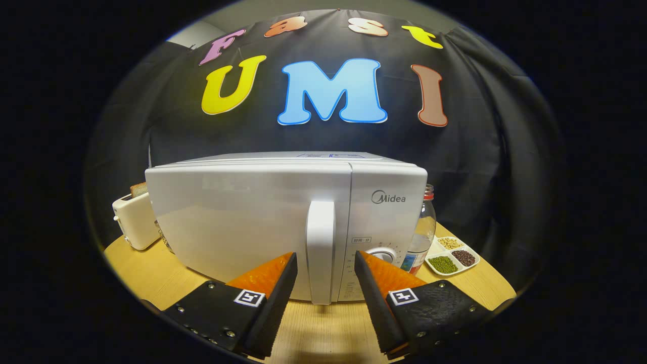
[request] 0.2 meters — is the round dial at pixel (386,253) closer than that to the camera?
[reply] Yes.
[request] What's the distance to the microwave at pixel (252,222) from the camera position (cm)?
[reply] I'd estimate 13.8 centimeters.
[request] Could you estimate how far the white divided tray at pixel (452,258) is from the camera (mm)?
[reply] 262 millimeters.
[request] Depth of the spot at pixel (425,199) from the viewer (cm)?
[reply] Around 17.5 centimeters.
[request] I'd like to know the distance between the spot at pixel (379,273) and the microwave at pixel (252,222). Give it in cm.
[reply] Roughly 11.7 centimeters in a straight line.
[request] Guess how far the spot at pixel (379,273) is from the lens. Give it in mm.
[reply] 99 millimeters.
